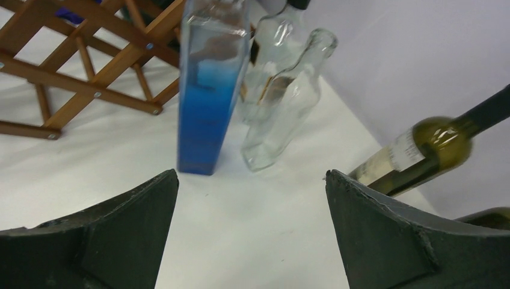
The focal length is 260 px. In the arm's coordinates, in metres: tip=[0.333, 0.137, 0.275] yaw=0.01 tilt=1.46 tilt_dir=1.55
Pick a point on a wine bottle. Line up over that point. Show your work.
Wine bottle: at (493, 218)
Spot straight below the gripper: (199, 255)
Error right in the picture ≈ 0.321 m
Error up in the picture ≈ 0.027 m
Picture right, in the arm's axes = (cos(yaw), sin(yaw)) = (cos(0.01), sin(0.01)) = (1.000, 0.010)
Picture up, in the arm's axes = (-sin(yaw), cos(yaw)) = (-0.010, 1.000)
Move = error right × picture right + error up × picture up = 0.321 × (1.000, 0.010) + 0.027 × (-0.010, 1.000) = (0.321, 0.030) m
Target = tip + move = (0.333, 0.137) + (0.321, 0.030) = (0.654, 0.167) m
Length of the move = √(0.321² + 0.030²) = 0.322 m
Lined up already (within 0.02 m)? 0.322 ≥ 0.02, so no
